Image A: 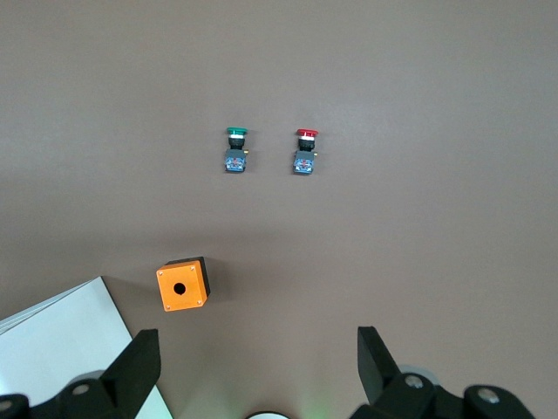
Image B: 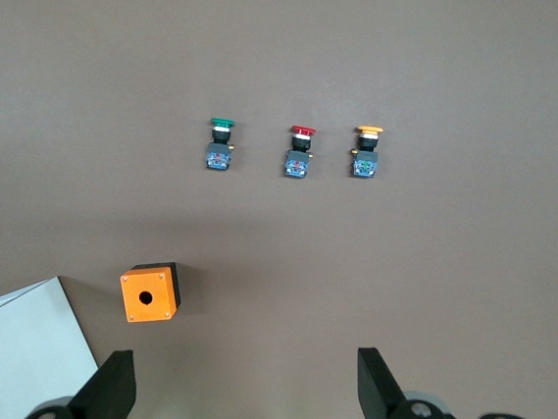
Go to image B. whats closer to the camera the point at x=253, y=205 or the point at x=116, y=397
Looks like the point at x=116, y=397.

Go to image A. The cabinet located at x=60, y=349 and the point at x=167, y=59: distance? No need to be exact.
Around 51 cm.

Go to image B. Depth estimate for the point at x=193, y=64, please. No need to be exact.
Estimated at 60 cm.

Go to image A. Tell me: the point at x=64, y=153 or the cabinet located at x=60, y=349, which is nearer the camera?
The cabinet located at x=60, y=349 is closer to the camera.

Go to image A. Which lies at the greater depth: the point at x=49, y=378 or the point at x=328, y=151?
The point at x=328, y=151, by depth.

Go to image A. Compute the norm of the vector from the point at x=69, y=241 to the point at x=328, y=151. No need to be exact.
Somewhere around 53 cm.

